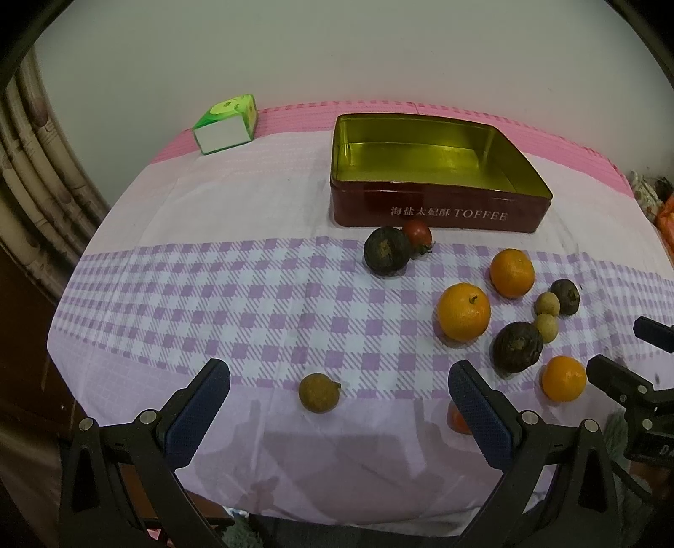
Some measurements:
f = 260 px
Prompt: Ranking the objects by how close they appear to the image's bottom edge, closest first, does the small brown-green round fruit at pixel (319, 393) rank above the dark fruit at pixel (387, 252)?
Response: yes

Prompt: If the image is covered over from the top downward, is the small brown-green round fruit at pixel (319, 393) hidden before the small round red tomato at pixel (415, 229)?
Response: no

